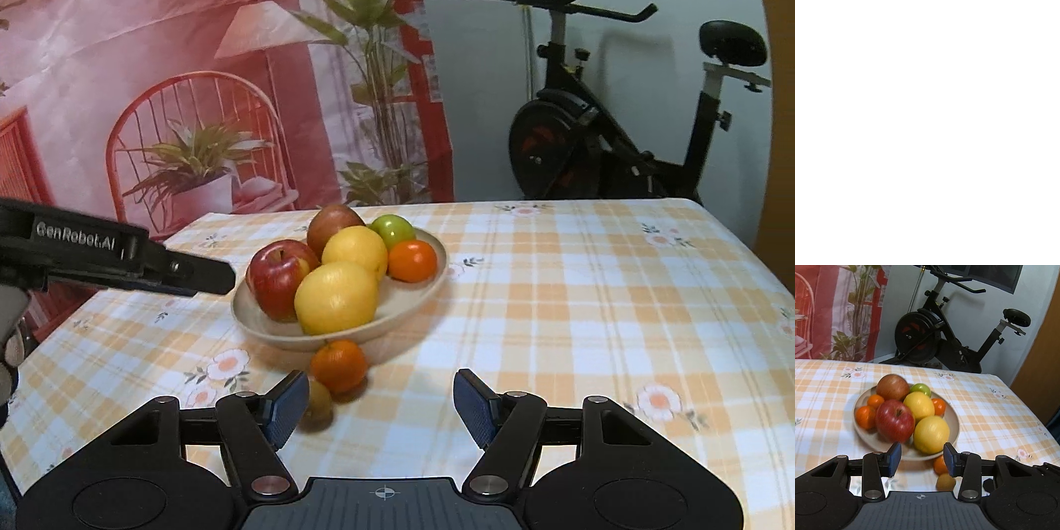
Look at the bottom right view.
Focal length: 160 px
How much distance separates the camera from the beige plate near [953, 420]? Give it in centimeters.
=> ~32cm
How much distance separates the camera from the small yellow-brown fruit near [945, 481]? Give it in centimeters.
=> ~21cm
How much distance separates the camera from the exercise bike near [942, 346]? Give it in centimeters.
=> ~129cm
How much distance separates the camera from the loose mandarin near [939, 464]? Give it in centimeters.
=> ~23cm
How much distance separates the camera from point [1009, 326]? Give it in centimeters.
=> ~95cm
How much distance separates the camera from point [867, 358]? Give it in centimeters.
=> ~103cm
